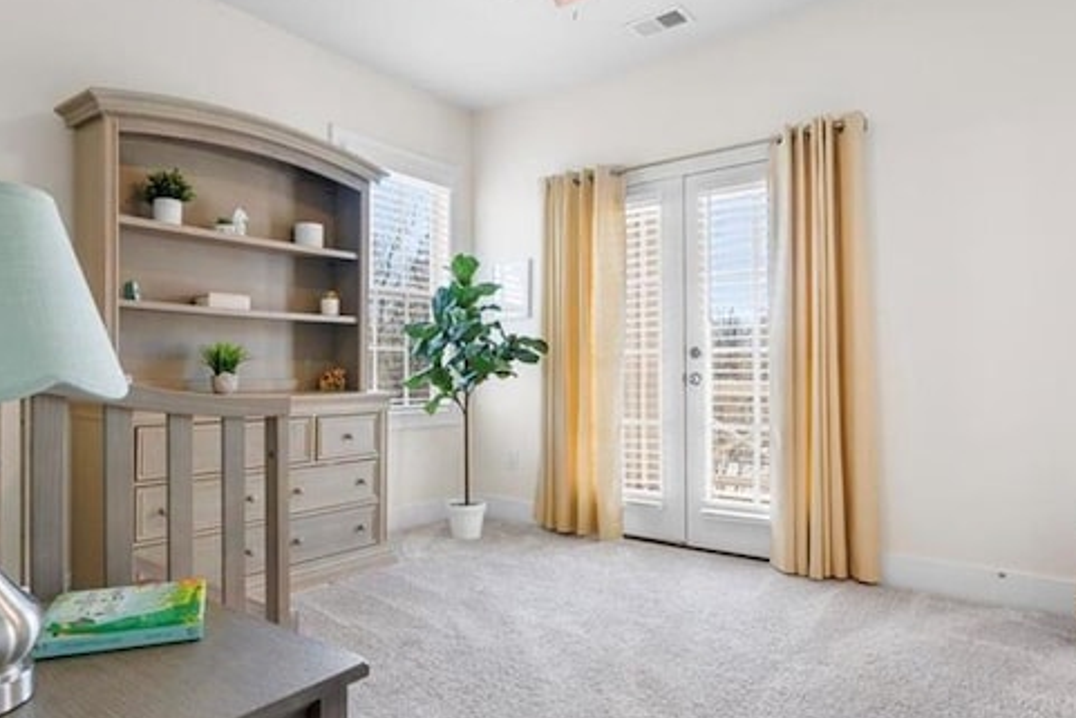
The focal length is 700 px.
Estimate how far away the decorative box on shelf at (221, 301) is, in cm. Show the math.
Endpoints: (192, 299), (251, 303)
Actual size ≈ 29.1 cm
Size in the image = √((251 - 192)² + (303 - 299)²) = 59 px
Depth = focal length · actual size / size in the image = 700 · 29.1 / 59 = 345.3 cm
